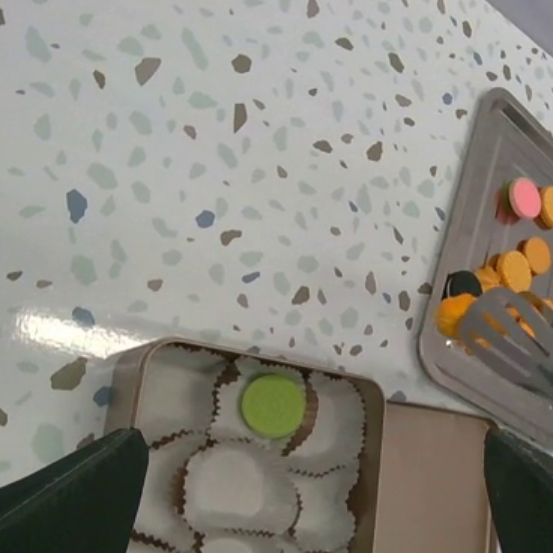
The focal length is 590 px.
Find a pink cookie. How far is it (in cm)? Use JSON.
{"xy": [523, 193], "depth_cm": 63.6}
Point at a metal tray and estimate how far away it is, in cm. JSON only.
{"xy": [433, 520], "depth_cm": 52.8}
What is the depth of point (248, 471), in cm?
40.3
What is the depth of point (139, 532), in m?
0.36
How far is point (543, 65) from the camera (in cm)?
71.4
